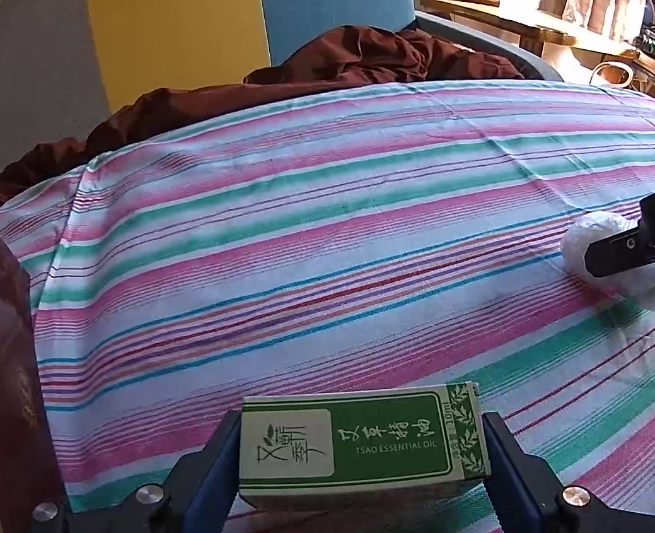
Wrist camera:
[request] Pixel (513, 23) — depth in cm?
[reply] 73.4 centimetres
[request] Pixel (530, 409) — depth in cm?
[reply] 13.6 centimetres
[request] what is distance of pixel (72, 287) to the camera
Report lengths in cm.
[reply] 21.7 centimetres
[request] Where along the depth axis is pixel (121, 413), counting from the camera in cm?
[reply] 14.7 centimetres
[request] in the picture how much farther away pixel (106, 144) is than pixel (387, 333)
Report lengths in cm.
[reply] 18.8 centimetres
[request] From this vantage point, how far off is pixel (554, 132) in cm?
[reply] 32.1 centimetres
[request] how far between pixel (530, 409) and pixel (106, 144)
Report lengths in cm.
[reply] 44.0 centimetres
